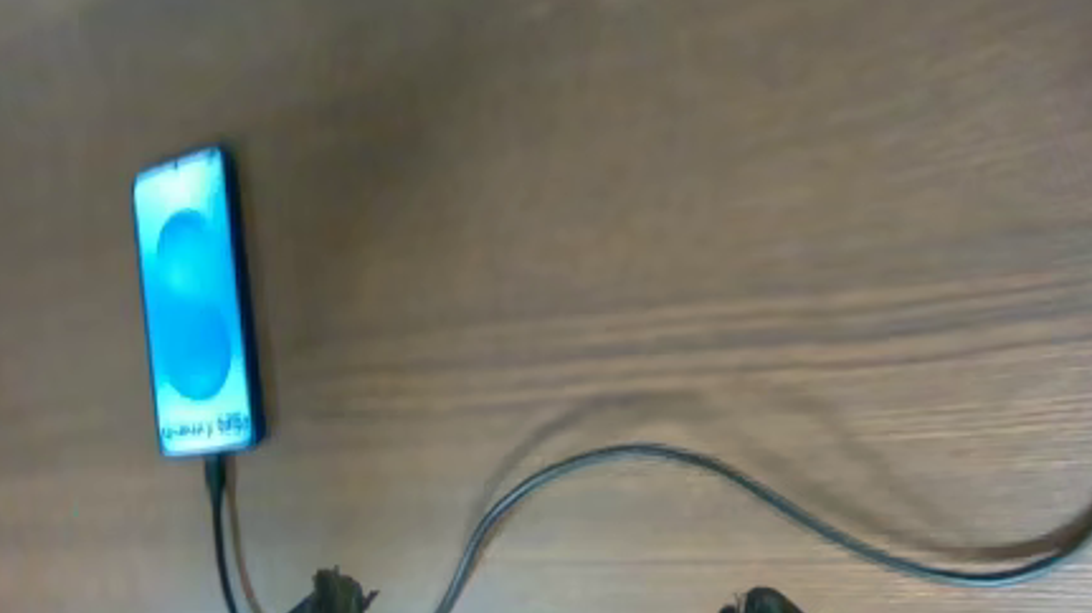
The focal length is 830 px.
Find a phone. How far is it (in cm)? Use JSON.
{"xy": [186, 193], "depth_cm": 44.0}
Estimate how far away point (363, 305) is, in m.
0.40
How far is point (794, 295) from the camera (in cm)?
31.3
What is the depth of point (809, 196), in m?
0.31
